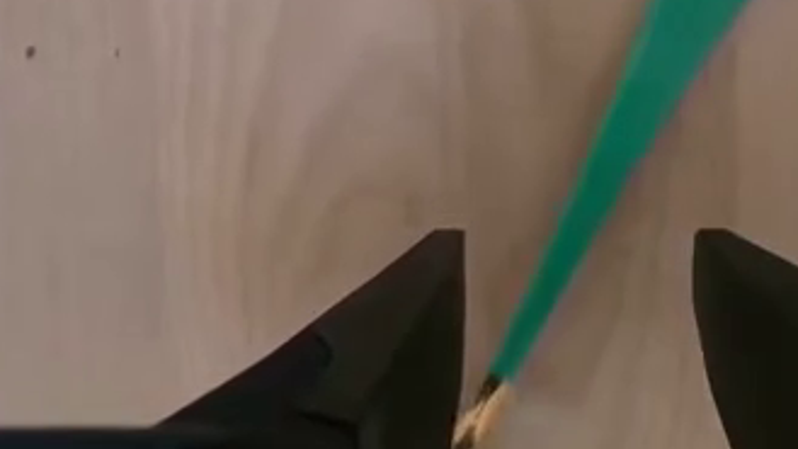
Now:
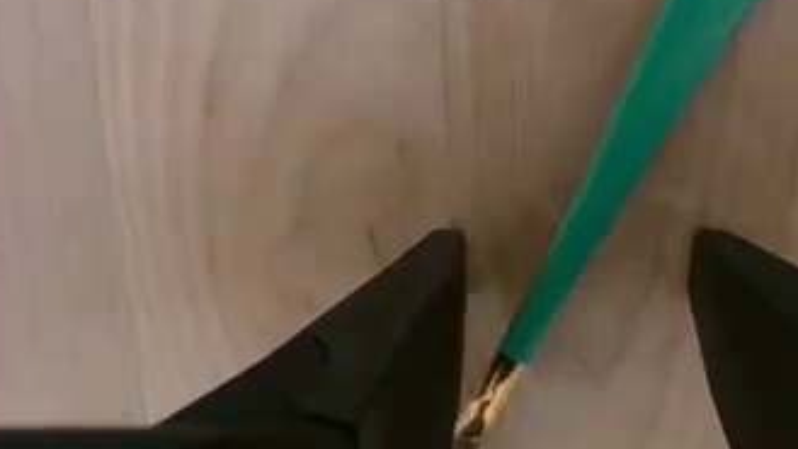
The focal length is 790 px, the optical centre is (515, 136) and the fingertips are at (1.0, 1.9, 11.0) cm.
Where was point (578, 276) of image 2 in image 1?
[556, 300]
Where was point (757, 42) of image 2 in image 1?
[696, 114]
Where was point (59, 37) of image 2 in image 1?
[127, 106]
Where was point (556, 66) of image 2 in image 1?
[531, 137]
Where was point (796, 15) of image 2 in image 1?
[726, 94]
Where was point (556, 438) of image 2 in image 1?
out of view
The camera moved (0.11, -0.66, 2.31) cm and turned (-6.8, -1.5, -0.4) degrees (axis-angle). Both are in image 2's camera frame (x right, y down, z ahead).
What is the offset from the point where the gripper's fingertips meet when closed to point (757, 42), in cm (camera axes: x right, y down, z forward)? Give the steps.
Same point in image 1: (696, 114)
Lens distortion: small
Corrected for the turn = (696, 114) rotated by (6.8, 1.5, 0.4) degrees = (720, 20)
Parallax in x = 720 - 757 = -37 px
Pixels from centre = 720 - 515 = 205 px
Depth = (focal length · move right - pixels from centre · move ahead) / parallax = (790 · 0.11 - 205 · 2.31) / (-37) = (86.9 - 473.55) / (-37) = -386.65 / (-37) = 10.4 cm
Right of the camera = (x - centre x) · depth / focal length = (757 - 515) · 10.4 / 790 = 3.2 cm
Down from the camera = (y - centre y) · depth / focal length = (42 - 136) · 10.4 / 790 = -1.2 cm
Offset = (right, down, depth) - fingertips = (3.2, -1.2, 10.4) - (1.0, 1.9, 11.0) = (2.2, -3.1, -0.6) cm
Between the fingers? no
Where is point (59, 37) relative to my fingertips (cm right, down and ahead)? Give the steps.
Same point in image 1: (127, 106)
Lens distortion: small
Corrected for the turn = (127, 106) rotated by (6.8, 1.5, 0.4) degrees = (149, 10)
Parallax in x = 149 - 59 = 90 px
Pixels from centre = 149 - 515 = -366 px
Depth = (focal length · move right - pixels from centre · move ahead) / parallax = (790 · 0.11 - (-366) · 2.31) / 90 = (86.9 - (-845.46)) / 90 = 932.36 / 90 = 10.4 cm
Right of the camera = (x - centre x) · depth / focal length = (59 - 515) · 10.4 / 790 = -6.0 cm
Down from the camera = (y - centre y) · depth / focal length = (37 - 136) · 10.4 / 790 = -1.3 cm
Offset = (right, down, depth) - fingertips = (-6.0, -1.3, 10.4) - (1.0, 1.9, 11.0) = (-7.0, -3.2, -0.6) cm
Between the fingers? no
